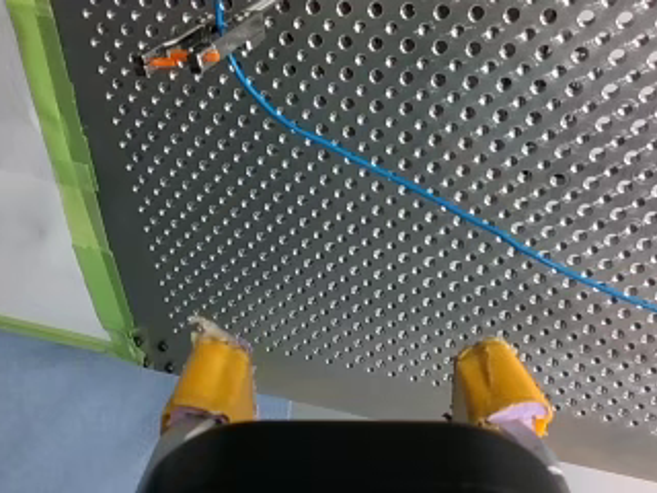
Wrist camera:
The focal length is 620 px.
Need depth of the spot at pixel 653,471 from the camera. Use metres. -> It's about 0.512 metres away.
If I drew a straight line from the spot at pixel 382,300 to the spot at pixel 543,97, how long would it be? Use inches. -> Approximately 8.1 inches.
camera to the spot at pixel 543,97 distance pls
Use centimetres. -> Somewhere near 37.2 centimetres.
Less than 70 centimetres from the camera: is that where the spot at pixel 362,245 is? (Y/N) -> Y.
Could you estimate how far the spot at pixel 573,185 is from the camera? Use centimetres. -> Looks like 39.6 centimetres.
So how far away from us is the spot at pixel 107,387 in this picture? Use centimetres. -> Depth: 81.1 centimetres.
